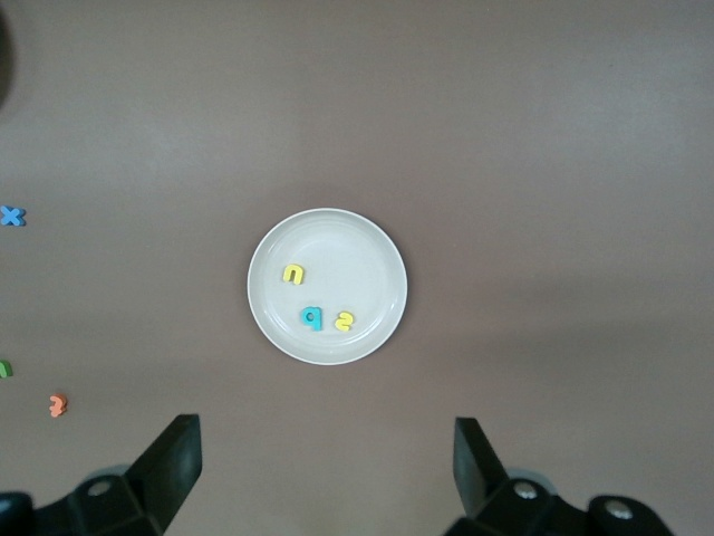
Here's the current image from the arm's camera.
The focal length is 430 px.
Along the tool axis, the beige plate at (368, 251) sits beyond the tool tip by 0.387 meters.
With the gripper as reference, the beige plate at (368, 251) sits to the right.
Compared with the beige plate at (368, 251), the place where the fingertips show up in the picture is lower.
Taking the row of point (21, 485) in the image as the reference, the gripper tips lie above it.
